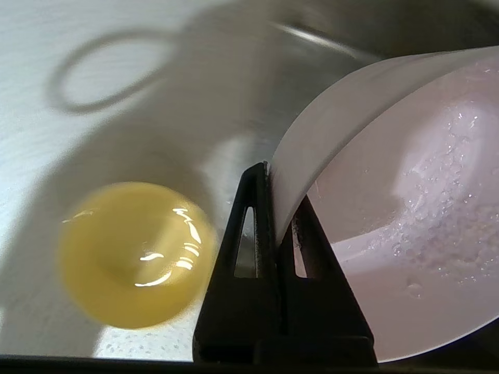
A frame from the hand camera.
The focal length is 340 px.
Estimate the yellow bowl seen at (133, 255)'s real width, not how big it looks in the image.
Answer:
12.8cm
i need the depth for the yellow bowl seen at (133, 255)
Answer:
Its depth is about 30.6cm.
